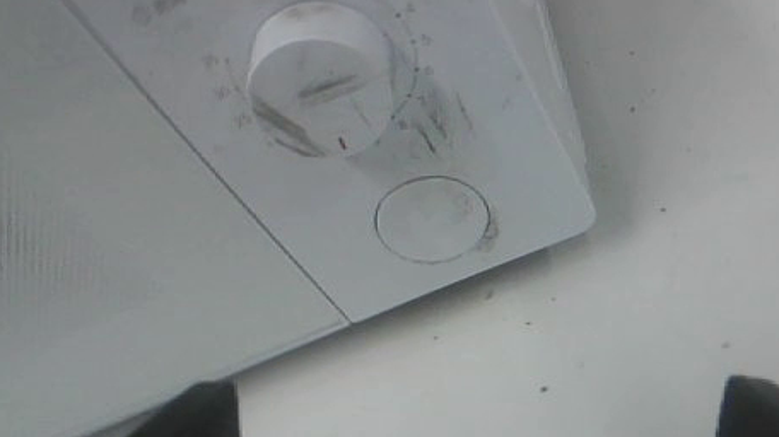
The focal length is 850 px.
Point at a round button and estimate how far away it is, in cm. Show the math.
Position in the image: (427, 221)
Opposite edges: (376, 219), (489, 219)
Size in the image = 489 - 376 = 113 px
Physical size ≈ 3.5 cm
Distance from the camera = focal length * physical size / size in the image = 850 * 3.5 / 113 = 26.3 cm
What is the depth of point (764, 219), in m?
0.27
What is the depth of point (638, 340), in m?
0.26
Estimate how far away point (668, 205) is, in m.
0.29
